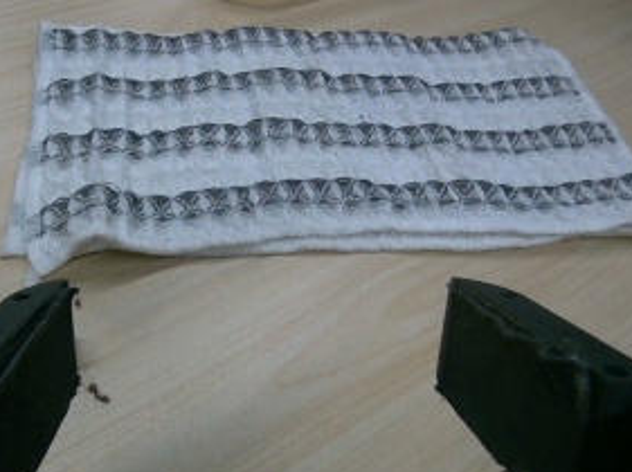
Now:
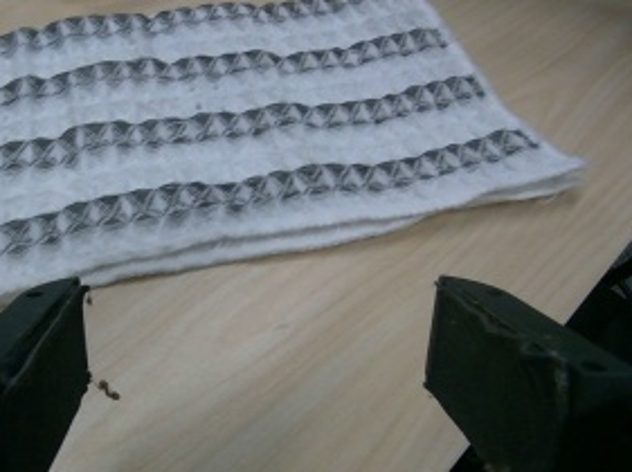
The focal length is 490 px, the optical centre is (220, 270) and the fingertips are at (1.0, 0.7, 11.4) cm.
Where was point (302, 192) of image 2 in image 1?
[457, 201]
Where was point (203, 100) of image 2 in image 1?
[365, 112]
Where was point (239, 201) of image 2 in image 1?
[402, 200]
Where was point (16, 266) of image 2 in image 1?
[218, 225]
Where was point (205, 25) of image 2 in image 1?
[364, 48]
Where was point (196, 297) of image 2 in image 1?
[365, 275]
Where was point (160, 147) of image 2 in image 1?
[331, 146]
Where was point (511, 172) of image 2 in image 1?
out of view
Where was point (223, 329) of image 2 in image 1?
[390, 304]
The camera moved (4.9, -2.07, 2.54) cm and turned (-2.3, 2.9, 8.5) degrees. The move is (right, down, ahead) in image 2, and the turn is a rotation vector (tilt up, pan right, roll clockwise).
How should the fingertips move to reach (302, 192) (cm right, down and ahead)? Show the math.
Same point in image 1: (457, 201)
Lens distortion: small
Corrected for the turn = (457, 201) rotated by (2.3, -2.9, -8.5) degrees = (415, 151)
Parallax in x = 415 − 302 = 113 px
Pixels from centre = 415 − 220 = 195 px
Depth = (focal length × move right − pixels from centre × move ahead) / parallax = (490 × 4.9 − 195 × 2.54) / 113 = (2401 − 495.3) / 113 = 1905.7 / 113 = 16.9 cm
Right of the camera = (x − centre x) × depth / focal length = (302 − 220) × 16.9 / 490 = 2.8 cm
Down from the camera = (y − centre y) × depth / focal length = (192 − 270) × 16.9 / 490 = -2.7 cm
From the fingertips = (right, down, depth) − fingertips = (2.8, -2.7, 16.9) − (1.0, 0.7, 11.4) = (1.8, -3.4, 5.5) cm
Between the fingers? no
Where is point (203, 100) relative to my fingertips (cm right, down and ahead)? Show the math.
Same point in image 1: (365, 112)
Lens distortion: small
Corrected for the turn = (365, 112) rotated by (2.3, -2.9, -8.5) degrees = (314, 74)
Parallax in x = 314 − 203 = 111 px
Pixels from centre = 314 − 220 = 94 px
Depth = (focal length × move right − pixels from centre × move ahead) / parallax = (490 × 4.9 − 94 × 2.54) / 111 = (2401 − 238.76) / 111 = 2162.24 / 111 = 19.5 cm
Right of the camera = (x − centre x) × depth / focal length = (203 − 220) × 19.5 / 490 = -0.7 cm
Down from the camera = (y − centre y) × depth / focal length = (100 − 270) × 19.5 / 490 = -6.8 cm
From the fingertips = (right, down, depth) − fingertips = (-0.7, -6.8, 19.5) − (1.0, 0.7, 11.4) = (-1.7, -7.5, 8.1) cm
Between the fingers? no
